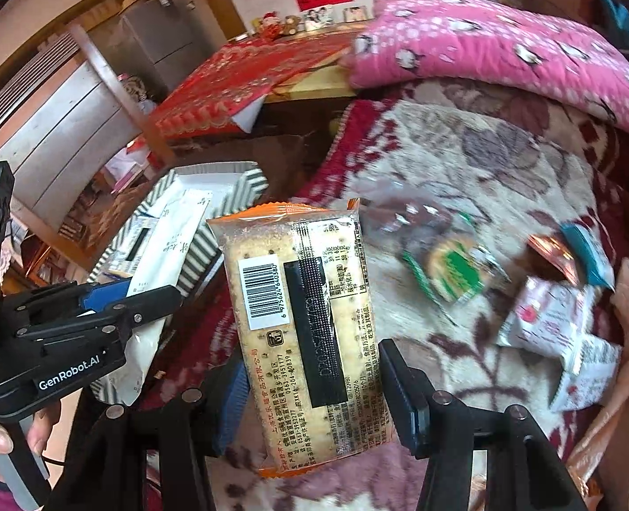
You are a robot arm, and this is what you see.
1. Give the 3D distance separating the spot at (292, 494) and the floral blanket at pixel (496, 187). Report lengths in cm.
34.3
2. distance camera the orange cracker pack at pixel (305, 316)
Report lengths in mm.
98
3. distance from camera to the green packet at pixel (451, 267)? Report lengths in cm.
17.9
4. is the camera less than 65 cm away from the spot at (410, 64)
yes
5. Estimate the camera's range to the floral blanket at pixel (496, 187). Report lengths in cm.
24.4
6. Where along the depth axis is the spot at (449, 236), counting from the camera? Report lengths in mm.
191
